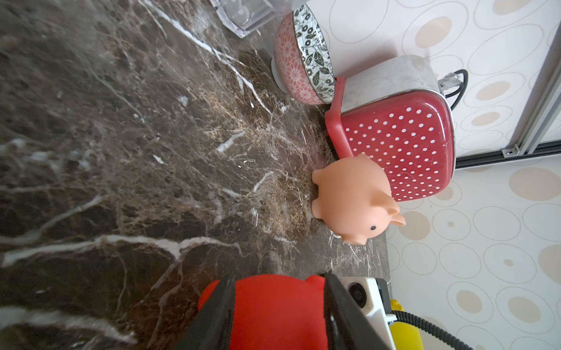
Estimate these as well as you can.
For a two-finger grasp, how wide is the pale pink piggy bank at pixel column 352, row 196?
=> 11.0cm
If I'm looking through this camera, how far away is the pale pink piggy bank at pixel column 352, row 196?
=> 25.8cm
Depth of the yellow piggy bank at pixel column 405, row 332 from the viewer?
=> 30.1cm
